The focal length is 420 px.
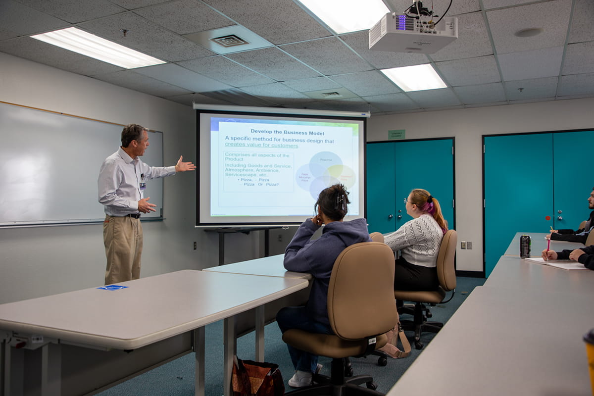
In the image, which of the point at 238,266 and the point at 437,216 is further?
the point at 437,216

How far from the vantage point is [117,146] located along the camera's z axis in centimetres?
457

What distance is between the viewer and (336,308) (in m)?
1.75

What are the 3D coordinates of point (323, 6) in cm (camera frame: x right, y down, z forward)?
(19, -137, 296)

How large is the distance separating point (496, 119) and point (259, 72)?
11.9ft

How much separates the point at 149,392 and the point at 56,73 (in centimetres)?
328

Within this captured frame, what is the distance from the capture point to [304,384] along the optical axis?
230 centimetres

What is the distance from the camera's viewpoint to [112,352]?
1.53m

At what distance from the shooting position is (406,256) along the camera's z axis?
3061 millimetres

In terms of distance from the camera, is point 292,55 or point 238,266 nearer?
point 238,266

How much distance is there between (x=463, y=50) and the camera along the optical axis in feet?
12.3

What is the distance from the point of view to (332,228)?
195 cm

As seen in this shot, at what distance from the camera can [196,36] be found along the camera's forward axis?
3.41 meters

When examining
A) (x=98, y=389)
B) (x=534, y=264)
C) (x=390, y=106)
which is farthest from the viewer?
(x=390, y=106)

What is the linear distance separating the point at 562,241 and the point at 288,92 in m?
3.40

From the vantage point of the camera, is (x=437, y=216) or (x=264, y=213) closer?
(x=437, y=216)

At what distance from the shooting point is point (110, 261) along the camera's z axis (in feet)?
9.73

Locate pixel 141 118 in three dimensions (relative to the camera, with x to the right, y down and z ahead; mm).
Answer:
(-1867, -962, 5000)

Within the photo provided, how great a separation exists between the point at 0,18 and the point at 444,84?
14.2 ft

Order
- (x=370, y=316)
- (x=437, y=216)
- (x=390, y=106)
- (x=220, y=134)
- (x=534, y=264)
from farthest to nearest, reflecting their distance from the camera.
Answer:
1. (x=390, y=106)
2. (x=220, y=134)
3. (x=437, y=216)
4. (x=534, y=264)
5. (x=370, y=316)

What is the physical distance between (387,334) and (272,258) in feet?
3.16

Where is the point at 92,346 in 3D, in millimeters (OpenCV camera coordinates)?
(-540, 392, 1099)

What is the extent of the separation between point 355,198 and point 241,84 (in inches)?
79.6
